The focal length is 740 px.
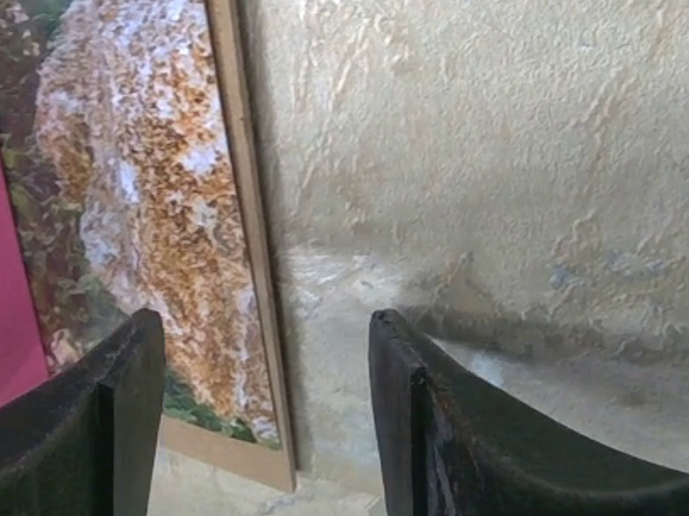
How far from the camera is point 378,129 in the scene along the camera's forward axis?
138 millimetres

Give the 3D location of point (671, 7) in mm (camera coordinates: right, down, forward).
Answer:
(46, -36, 109)

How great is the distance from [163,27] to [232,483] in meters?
0.13

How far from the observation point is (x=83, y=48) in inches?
6.12

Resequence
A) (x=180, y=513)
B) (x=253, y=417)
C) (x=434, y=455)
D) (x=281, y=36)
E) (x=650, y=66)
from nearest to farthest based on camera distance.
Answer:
(x=434, y=455)
(x=650, y=66)
(x=281, y=36)
(x=253, y=417)
(x=180, y=513)

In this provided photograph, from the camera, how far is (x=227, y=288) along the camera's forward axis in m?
0.17

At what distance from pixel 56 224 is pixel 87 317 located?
0.03m

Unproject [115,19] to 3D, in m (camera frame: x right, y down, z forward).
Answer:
(-0.048, -0.050, 0.148)

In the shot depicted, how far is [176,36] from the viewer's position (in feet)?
0.47

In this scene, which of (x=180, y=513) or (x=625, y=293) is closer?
(x=625, y=293)

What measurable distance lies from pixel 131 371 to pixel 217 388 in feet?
0.26

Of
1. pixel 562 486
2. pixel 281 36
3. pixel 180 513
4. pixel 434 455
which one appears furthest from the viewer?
pixel 180 513

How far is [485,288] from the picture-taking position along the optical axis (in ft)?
0.47

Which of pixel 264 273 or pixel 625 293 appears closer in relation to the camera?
pixel 625 293

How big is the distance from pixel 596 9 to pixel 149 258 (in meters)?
0.11

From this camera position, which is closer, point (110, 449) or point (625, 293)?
point (110, 449)

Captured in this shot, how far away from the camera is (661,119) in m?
0.12

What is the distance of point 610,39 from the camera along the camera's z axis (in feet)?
0.38

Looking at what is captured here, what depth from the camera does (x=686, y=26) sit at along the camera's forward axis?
0.11 metres

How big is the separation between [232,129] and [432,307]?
0.05 m

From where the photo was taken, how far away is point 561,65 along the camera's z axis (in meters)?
0.12

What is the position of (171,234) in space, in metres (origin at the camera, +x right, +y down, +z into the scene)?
(-0.041, -0.006, 0.169)

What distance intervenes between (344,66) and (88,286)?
97mm
